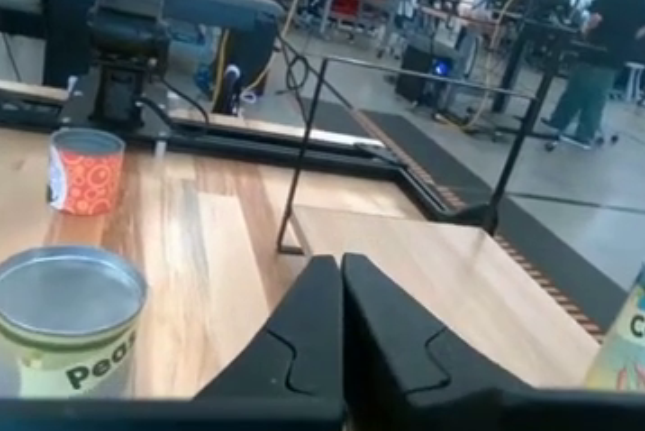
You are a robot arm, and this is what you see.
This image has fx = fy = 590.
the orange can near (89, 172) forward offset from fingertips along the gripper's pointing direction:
15.0 inches
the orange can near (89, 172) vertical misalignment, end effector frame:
down 4.5 inches
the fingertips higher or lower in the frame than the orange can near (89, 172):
lower
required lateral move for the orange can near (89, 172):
left
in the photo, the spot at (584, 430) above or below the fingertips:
below
